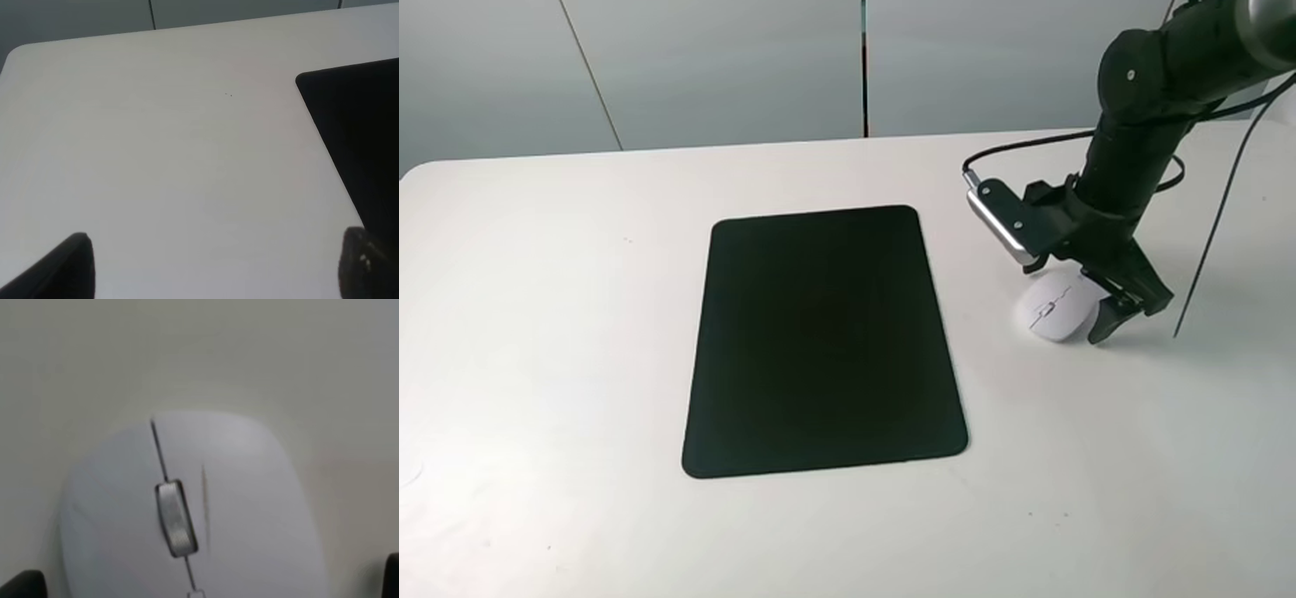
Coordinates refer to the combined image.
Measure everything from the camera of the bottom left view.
side-to-side offset of the mouse located at (x=192, y=523) from fingertips
Answer: 0.4 inches left
